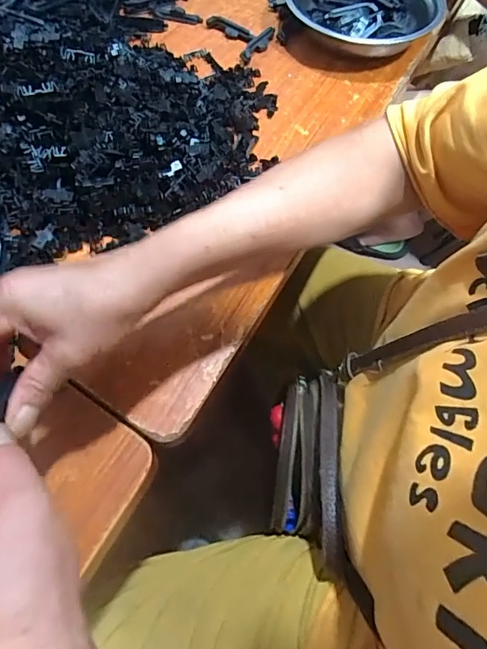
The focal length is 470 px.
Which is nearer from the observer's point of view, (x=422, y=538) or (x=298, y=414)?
(x=422, y=538)

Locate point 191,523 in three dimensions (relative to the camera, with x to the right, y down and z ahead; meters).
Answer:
(-0.079, 0.292, 0.901)

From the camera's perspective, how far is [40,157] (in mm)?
414

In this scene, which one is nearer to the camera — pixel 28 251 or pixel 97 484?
pixel 97 484

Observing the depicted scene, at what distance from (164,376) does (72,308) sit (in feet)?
0.42

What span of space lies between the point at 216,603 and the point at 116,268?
0.32 meters

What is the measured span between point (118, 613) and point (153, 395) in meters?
0.20

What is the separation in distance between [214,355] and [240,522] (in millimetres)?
578

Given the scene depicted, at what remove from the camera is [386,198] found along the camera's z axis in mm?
325

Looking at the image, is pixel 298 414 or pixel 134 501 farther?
pixel 298 414

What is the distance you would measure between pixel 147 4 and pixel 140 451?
565mm

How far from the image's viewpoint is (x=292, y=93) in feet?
1.69

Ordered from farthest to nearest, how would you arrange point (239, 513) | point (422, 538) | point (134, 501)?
point (239, 513) → point (134, 501) → point (422, 538)

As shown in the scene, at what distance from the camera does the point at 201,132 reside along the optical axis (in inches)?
18.02

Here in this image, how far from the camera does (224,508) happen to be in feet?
2.99

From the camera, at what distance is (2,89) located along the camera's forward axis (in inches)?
15.52

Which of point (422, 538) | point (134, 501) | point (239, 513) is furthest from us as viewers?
point (239, 513)

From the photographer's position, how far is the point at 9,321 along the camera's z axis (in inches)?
11.55

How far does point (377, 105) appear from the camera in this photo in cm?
50.4

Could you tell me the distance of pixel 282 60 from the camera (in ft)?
1.77

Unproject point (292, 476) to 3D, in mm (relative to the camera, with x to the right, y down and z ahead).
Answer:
(49, 127, 501)

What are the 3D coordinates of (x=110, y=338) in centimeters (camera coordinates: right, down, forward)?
(-7.8, 0.2, 29.8)

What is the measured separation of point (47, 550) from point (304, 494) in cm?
28.3
